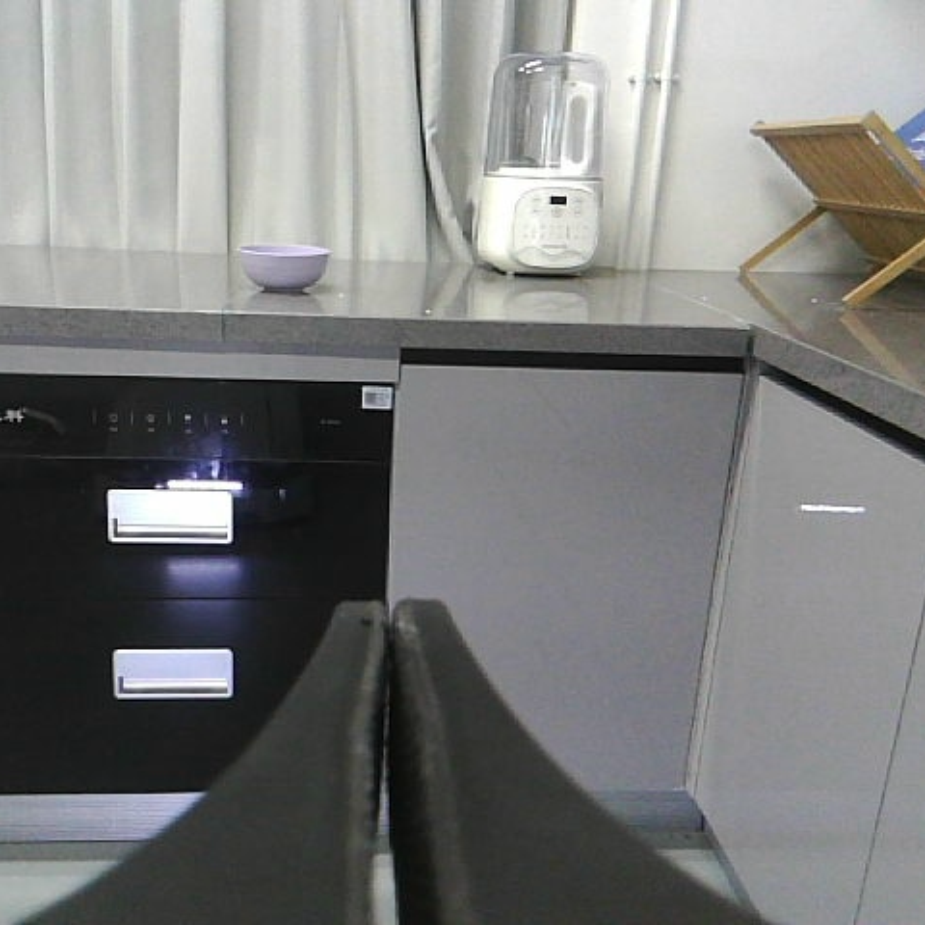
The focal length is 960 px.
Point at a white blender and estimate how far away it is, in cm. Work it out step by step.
Position in the image: (538, 207)
Edge pixels: (535, 271), (543, 54)
Apparent size = sqrt((543 - 535)^2 + (271 - 54)^2) = 217 px
Real size ≈ 36.4 cm
Depth = focal length * real size / apparent size = 960 * 36.4 / 217 = 161.0 cm
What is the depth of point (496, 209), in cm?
166.0
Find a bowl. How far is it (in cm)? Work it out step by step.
Position in the image: (282, 268)
Edge pixels: (241, 267), (324, 267)
Apparent size = 324 - 241 = 83 px
Real size ≈ 11.6 cm
Depth = focal length * real size / apparent size = 960 * 11.6 / 83 = 134.2 cm
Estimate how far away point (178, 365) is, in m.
1.23
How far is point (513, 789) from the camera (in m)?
0.08
